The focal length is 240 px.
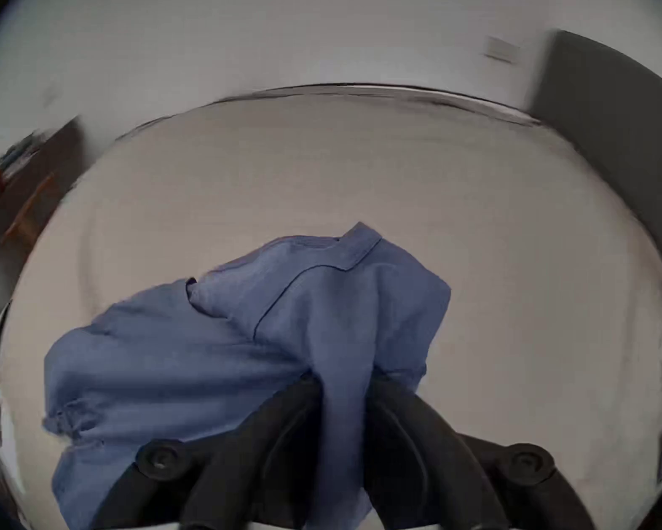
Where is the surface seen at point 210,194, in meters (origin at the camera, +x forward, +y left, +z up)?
(0.357, 0.201, 0.116)

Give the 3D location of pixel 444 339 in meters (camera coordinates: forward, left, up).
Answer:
(0.210, -0.111, -0.073)

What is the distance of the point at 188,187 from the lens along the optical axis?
14.83 inches

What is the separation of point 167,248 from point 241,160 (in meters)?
0.223

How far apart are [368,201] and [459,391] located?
261 mm

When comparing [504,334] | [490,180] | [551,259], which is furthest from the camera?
[490,180]

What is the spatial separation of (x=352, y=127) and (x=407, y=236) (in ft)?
1.108

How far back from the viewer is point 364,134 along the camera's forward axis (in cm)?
45.2

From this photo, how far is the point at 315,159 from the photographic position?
1.301 feet

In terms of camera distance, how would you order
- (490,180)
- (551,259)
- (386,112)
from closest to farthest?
(551,259), (490,180), (386,112)

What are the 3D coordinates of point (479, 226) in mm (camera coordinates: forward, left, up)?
(293, -209, 54)

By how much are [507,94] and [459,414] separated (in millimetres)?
1279

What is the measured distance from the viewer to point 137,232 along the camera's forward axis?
318mm

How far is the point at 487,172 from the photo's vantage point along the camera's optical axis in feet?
1.223

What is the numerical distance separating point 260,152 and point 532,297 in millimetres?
509

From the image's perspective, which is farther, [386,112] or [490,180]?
[386,112]

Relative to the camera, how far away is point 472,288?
0.240 m

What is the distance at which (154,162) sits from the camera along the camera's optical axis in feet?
1.540

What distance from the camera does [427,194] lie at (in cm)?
33.2

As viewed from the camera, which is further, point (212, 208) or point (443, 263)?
point (212, 208)

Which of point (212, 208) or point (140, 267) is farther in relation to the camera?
point (212, 208)

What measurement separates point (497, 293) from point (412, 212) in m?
0.155

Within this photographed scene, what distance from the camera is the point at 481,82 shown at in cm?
69.0
